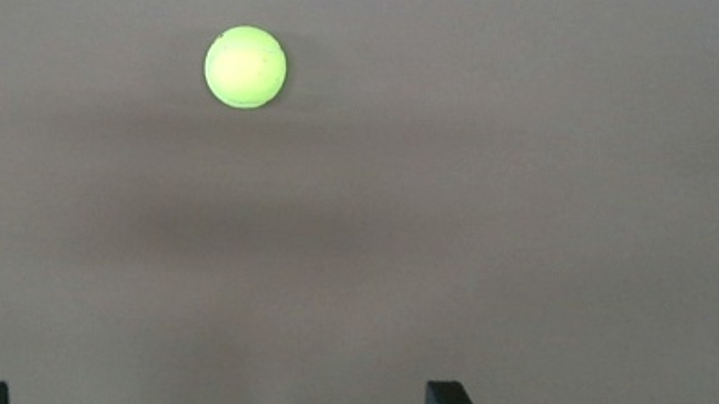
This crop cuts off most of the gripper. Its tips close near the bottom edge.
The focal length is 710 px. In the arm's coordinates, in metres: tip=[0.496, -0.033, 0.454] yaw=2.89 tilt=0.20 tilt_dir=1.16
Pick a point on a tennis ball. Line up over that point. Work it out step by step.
Tennis ball: at (244, 59)
Spot straight below the gripper: (267, 57)
Gap right in the picture ≈ -0.018 m
Gap up in the picture ≈ -0.001 m
Picture right, in the arm's axes = (cos(yaw), sin(yaw)) = (cos(2.89), sin(2.89)) = (-0.969, 0.249)
Picture up, in the arm's axes = (-sin(yaw), cos(yaw)) = (-0.249, -0.969)
Move = gap right × picture right + gap up × picture up = -0.018 × (-0.969, 0.249) + (-0.001) × (-0.249, -0.969) = (0.018, -0.004) m
Goal = tip + move = (0.496, -0.033) + (0.018, -0.004) = (0.514, -0.037) m
Distance to move = √(0.018² + (-0.004)²) = 0.018 m
Lined up before moving (within 0.02 m)? 0.018 < 0.02, so yes
